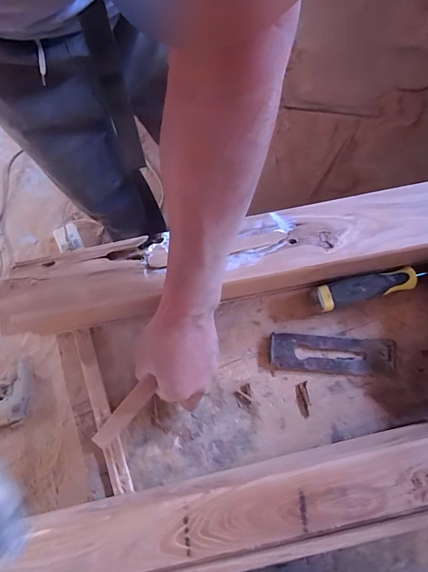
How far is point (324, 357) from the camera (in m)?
0.447
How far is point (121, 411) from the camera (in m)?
0.443
